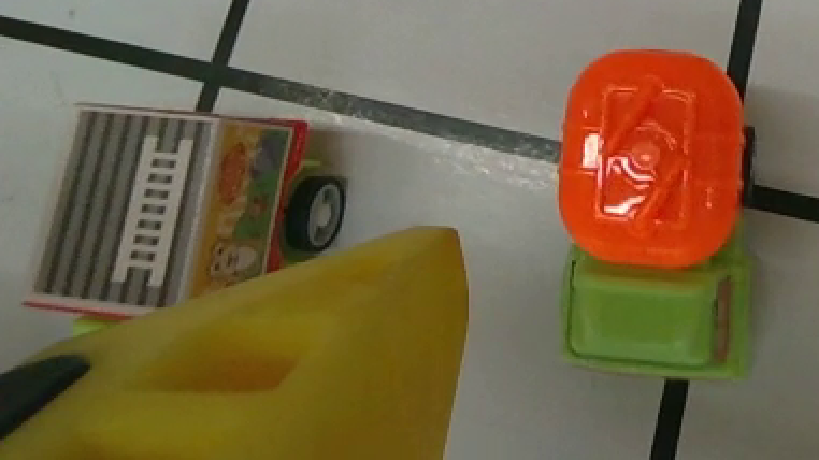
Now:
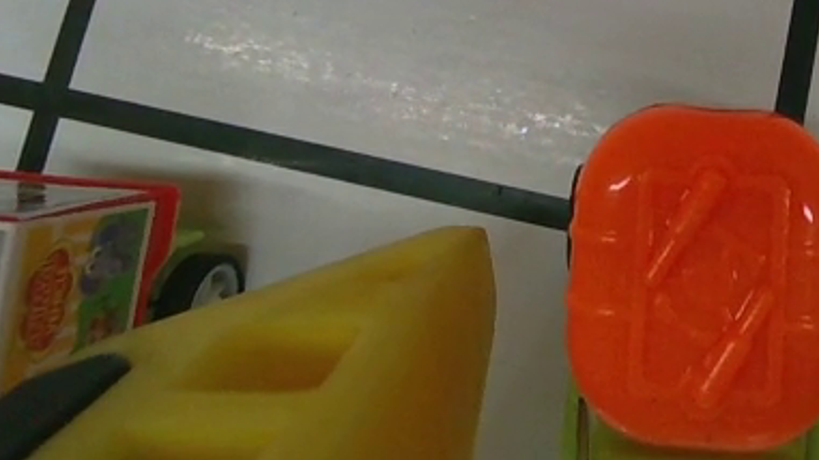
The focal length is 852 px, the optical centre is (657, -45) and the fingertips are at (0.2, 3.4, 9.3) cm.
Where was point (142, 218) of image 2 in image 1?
[286, 136]
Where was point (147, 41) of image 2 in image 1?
[281, 33]
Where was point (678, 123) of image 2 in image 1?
[629, 57]
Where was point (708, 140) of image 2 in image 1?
[646, 69]
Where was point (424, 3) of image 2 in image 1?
[476, 6]
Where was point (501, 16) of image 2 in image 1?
[530, 14]
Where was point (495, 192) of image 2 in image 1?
[520, 137]
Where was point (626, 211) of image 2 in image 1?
[596, 110]
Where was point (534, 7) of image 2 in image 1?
[553, 8]
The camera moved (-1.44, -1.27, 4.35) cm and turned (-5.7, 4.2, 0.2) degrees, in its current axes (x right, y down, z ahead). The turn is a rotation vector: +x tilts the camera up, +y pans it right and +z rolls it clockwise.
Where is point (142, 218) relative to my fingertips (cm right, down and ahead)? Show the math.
Same point in image 1: (286, 136)
Lens distortion: small
Without the rotation = (286, 136) rotated by (5.7, -4.2, -0.2) degrees = (216, 55)
Disparity in y = 55 - 218 = -163 px
Pixels from centre = 55 - (-45) = 100 px
Depth = (focal length * move down - pixels from centre * move ahead) / disparity = (852 * (-1.27) - 100 * 4.35) / (-163) = (-1082.04 - 435) / (-163) = -1517.04 / (-163) = 9.3 cm
Right of the camera = (x - centre x) * depth / focal length = (142 - 657) * 9.3 / 852 = -5.6 cm
Down from the camera = (y - centre y) * depth / focal length = (218 - (-45)) * 9.3 / 852 = 2.9 cm
From the fingertips = (right, down, depth) - fingertips = (-5.6, 2.9, 9.3) - (0.2, 3.4, 9.3) = (-5.8, -0.5, 0.0) cm
Is that point where the fingertips would close? no
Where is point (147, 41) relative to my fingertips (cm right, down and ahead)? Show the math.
Same point in image 1: (281, 33)
Lens distortion: small
Without the rotation = (281, 33) rotated by (5.7, -4.2, -0.2) degrees = (206, -49)
Disparity in y = -49 - 41 = -90 px
Pixels from centre = -49 - (-45) = -4 px
Depth = (focal length * move down - pixels from centre * move ahead) / disparity = (852 * (-1.27) - (-4) * 4.35) / (-90) = (-1082.04 - (-17.4)) / (-90) = -1064.64 / (-90) = 11.8 cm
Right of the camera = (x - centre x) * depth / focal length = (147 - 657) * 11.8 / 852 = -7.1 cm
Down from the camera = (y - centre y) * depth / focal length = (41 - (-45)) * 11.8 / 852 = 1.2 cm
From the fingertips = (right, down, depth) - fingertips = (-7.1, 1.2, 11.8) - (0.2, 3.4, 9.3) = (-7.3, -2.2, 2.5) cm
Is that point where the fingertips would close? no
